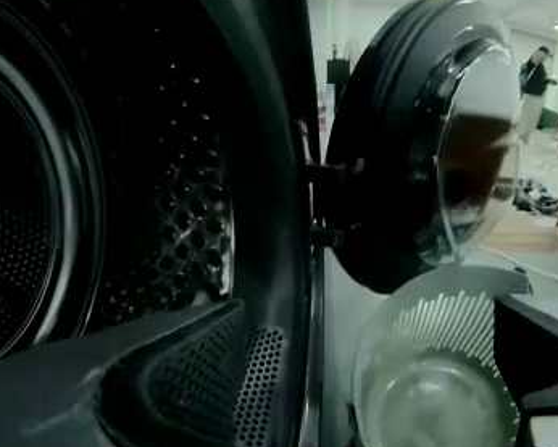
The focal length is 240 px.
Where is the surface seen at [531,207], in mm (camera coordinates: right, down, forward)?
(1781, -45, 1141)

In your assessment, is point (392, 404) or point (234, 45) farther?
point (392, 404)

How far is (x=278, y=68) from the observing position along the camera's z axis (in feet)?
0.442

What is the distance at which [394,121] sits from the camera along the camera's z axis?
17.2 cm

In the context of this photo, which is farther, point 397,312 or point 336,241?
point 397,312

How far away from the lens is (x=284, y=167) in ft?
0.578

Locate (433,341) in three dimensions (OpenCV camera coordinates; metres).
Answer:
(0.299, 0.264, 0.428)

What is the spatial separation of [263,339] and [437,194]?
0.222 meters

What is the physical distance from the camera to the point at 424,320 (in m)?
0.385

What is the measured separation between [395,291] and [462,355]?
0.317 metres

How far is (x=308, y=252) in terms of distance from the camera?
242mm

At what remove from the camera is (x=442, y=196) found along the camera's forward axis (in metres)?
0.197

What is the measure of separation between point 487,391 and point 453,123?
22.01 inches

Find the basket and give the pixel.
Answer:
(434,407)

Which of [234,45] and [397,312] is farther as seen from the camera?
[397,312]

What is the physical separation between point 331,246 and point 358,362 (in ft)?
0.486

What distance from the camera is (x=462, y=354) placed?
0.411m

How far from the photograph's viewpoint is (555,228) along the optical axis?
30.69 inches
